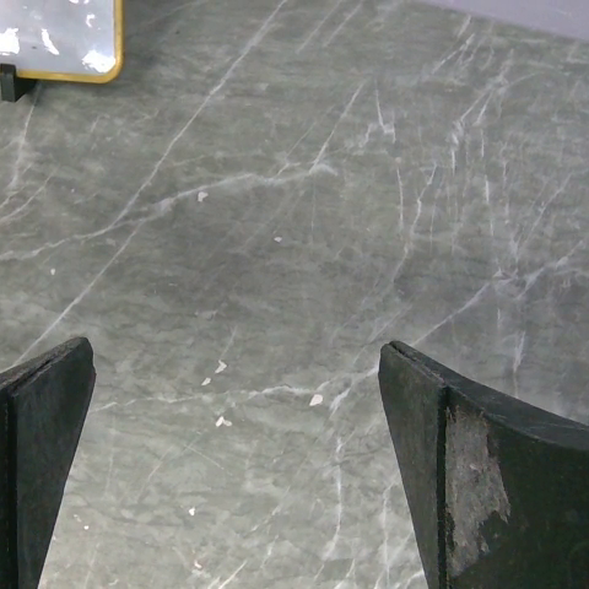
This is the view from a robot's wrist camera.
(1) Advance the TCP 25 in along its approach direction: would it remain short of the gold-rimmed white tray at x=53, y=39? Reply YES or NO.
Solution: NO
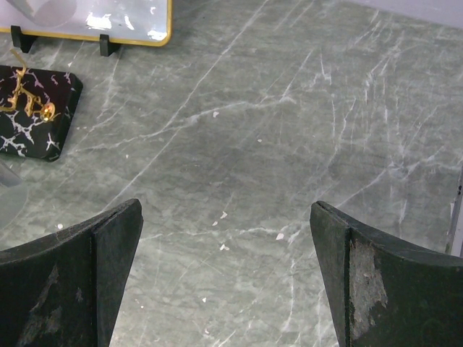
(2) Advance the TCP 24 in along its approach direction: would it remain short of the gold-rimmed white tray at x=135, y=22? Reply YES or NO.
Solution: NO
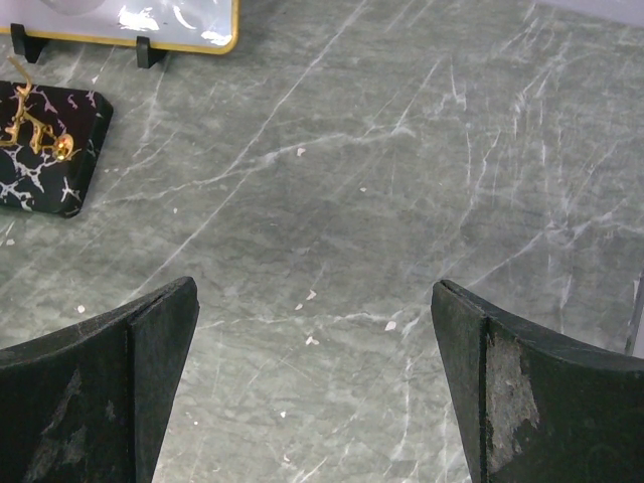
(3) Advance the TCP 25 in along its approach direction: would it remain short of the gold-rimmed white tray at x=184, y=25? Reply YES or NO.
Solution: NO
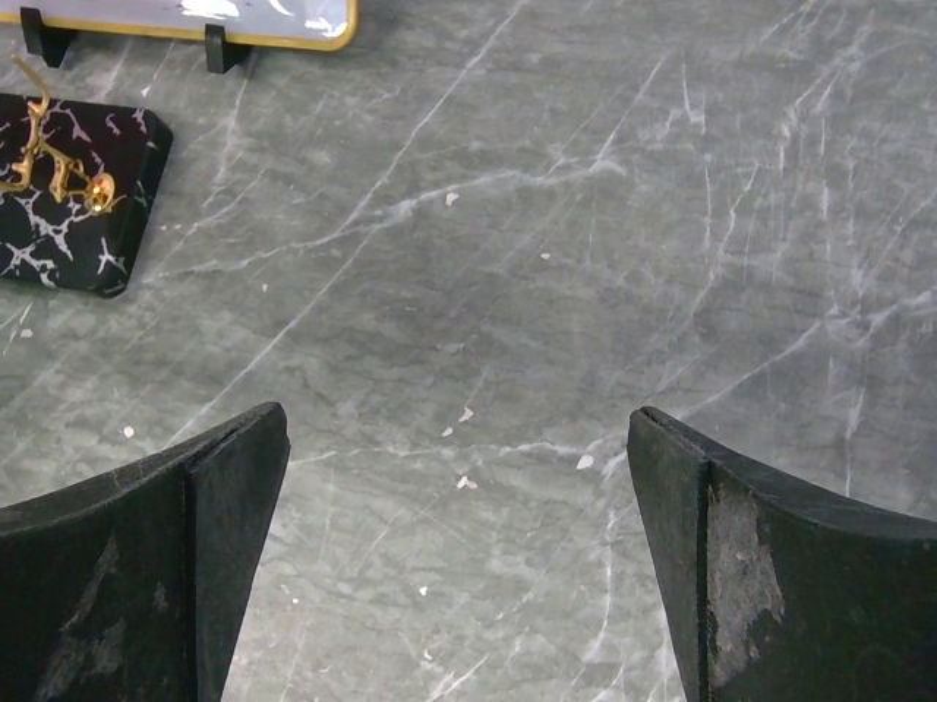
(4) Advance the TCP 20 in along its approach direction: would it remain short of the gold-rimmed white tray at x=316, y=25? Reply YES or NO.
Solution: NO
